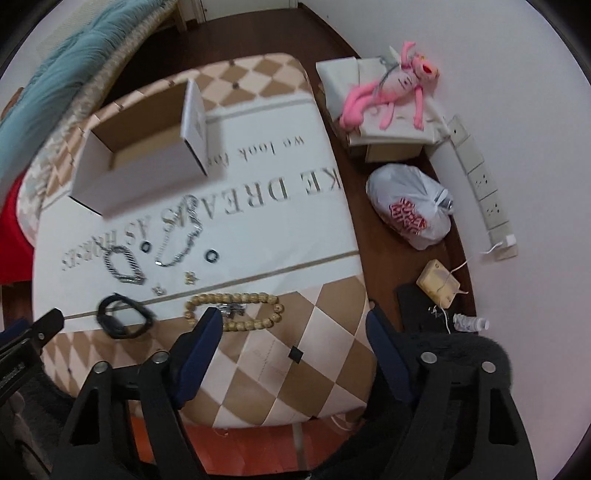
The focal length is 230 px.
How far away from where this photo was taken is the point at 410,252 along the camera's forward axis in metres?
0.689

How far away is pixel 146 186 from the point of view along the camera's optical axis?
0.230m

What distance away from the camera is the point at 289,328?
0.211 metres

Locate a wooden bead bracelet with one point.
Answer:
[239,298]

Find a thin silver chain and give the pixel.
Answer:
[181, 240]

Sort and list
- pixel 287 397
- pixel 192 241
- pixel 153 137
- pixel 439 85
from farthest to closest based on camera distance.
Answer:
pixel 439 85, pixel 153 137, pixel 192 241, pixel 287 397

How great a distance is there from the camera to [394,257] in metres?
0.686

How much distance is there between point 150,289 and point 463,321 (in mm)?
805

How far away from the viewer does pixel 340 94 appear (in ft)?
1.947

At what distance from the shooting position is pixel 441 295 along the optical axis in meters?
0.561

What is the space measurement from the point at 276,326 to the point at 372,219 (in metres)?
0.599

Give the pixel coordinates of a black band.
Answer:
(123,317)

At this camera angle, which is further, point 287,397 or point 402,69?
point 402,69

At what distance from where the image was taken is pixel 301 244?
22.9 cm

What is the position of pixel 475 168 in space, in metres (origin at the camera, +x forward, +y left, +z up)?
(0.465, -0.523, 0.237)

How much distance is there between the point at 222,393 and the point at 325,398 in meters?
0.106

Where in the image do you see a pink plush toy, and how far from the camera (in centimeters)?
[391,88], 54.4 centimeters

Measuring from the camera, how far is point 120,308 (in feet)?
0.686

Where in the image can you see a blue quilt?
(55, 62)

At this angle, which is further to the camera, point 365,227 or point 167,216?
point 365,227

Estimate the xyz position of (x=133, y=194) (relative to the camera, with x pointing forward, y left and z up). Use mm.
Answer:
(236, 207, 74)

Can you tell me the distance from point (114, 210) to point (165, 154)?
0.425ft

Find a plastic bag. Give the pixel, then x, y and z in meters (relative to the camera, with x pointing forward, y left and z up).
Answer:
[410,210], at (0.529, -0.302, 0.105)
